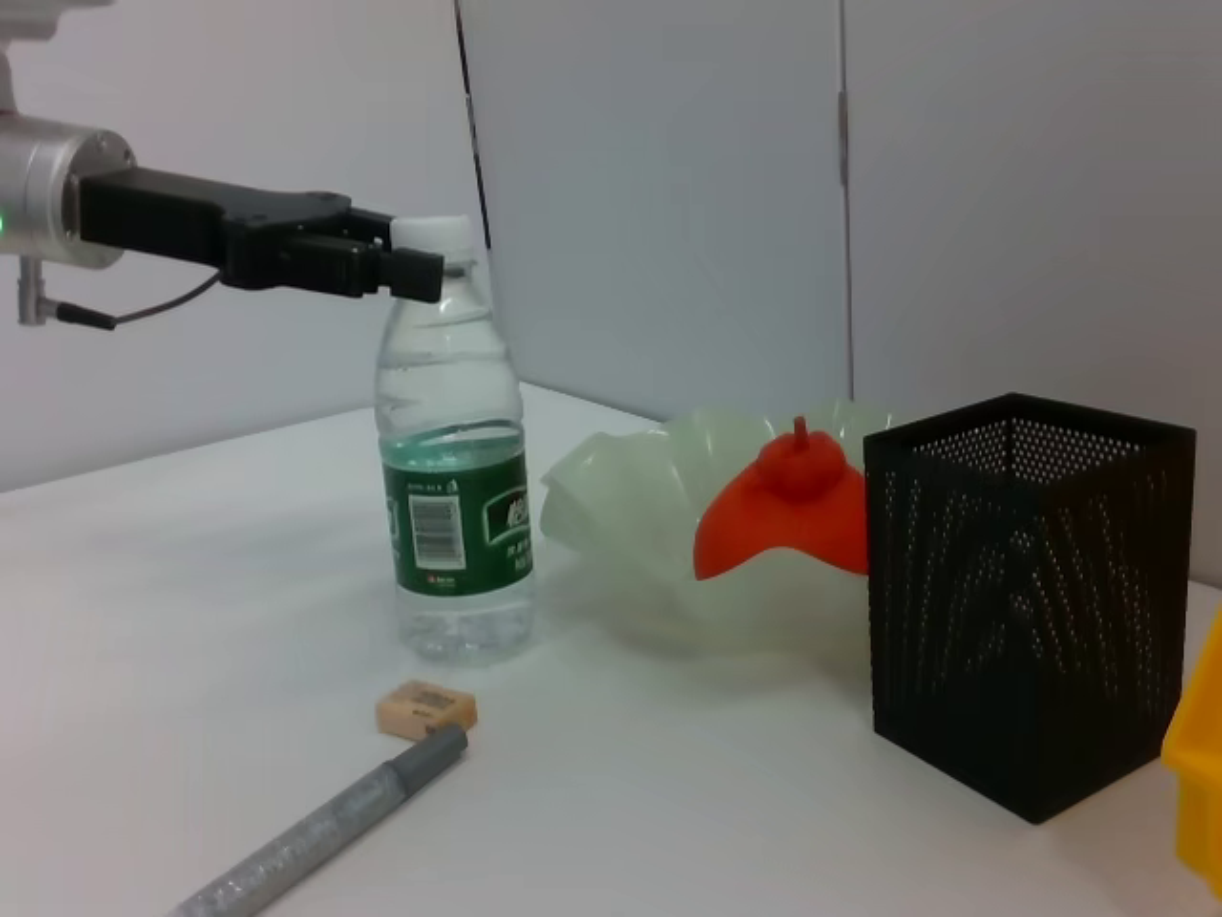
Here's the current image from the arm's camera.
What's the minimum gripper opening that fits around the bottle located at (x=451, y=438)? 5.7 centimeters
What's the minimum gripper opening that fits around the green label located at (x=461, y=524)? 5.8 centimeters
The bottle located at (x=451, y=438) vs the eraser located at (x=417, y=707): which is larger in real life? the bottle
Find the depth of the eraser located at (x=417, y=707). 43.1 centimeters
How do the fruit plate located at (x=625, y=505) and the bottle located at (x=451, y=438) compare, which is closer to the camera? the bottle
